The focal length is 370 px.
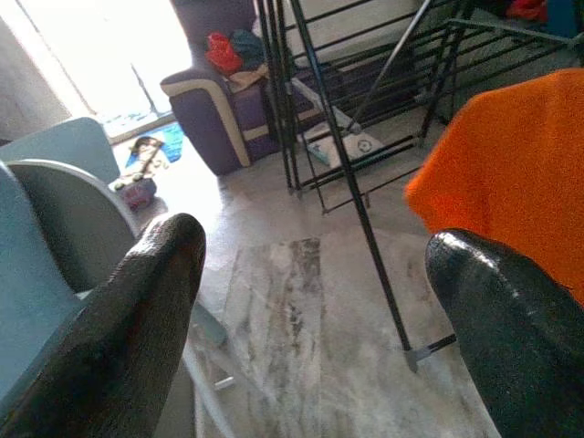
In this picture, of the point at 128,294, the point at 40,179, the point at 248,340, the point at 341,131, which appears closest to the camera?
the point at 128,294

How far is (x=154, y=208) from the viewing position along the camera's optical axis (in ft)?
5.388

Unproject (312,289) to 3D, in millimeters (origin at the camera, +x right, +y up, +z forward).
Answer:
(50, -211, 1083)

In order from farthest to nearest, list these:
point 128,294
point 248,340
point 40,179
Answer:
point 248,340 > point 40,179 > point 128,294

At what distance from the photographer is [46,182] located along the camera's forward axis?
40.6cm

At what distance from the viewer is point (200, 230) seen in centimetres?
9.7

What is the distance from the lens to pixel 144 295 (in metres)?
0.066

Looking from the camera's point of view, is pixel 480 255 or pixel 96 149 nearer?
pixel 480 255

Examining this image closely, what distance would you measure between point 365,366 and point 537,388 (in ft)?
2.887

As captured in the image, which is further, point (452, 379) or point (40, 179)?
point (452, 379)

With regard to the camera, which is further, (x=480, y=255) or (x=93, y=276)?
(x=93, y=276)

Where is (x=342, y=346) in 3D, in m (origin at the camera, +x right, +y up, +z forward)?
(0.118, -0.322, 0.925)

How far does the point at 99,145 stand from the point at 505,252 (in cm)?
101.4

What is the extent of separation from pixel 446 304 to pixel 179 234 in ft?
0.229

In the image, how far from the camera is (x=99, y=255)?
1.415 ft

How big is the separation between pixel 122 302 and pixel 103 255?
0.419m

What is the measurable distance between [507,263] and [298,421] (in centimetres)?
86.2

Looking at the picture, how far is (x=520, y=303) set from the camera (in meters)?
0.068

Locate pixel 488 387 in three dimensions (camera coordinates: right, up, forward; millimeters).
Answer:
(40, -35, 76)

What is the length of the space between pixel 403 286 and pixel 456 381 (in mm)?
277

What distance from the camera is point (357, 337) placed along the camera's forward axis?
0.934m

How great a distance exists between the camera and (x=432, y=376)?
2.670 ft

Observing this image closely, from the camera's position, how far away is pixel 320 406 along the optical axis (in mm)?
827
